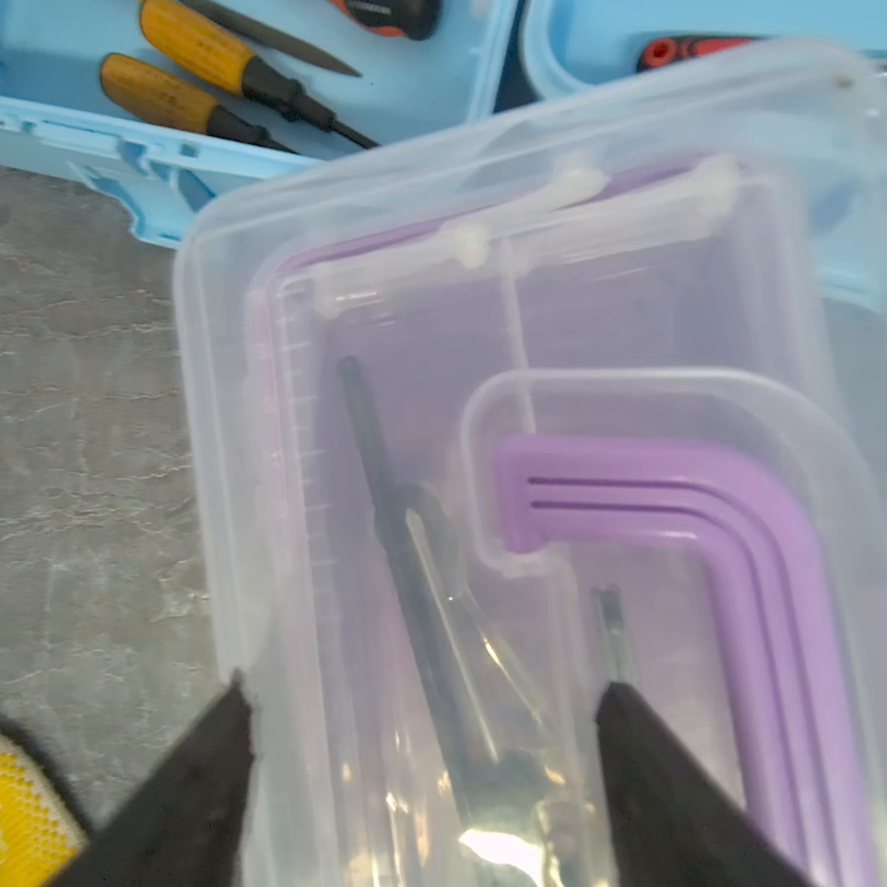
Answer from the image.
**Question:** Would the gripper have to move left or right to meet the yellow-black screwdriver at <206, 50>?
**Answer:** Left.

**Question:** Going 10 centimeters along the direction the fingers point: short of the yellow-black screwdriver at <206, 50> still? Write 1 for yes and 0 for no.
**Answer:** 1

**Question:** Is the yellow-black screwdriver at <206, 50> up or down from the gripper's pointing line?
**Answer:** Up.

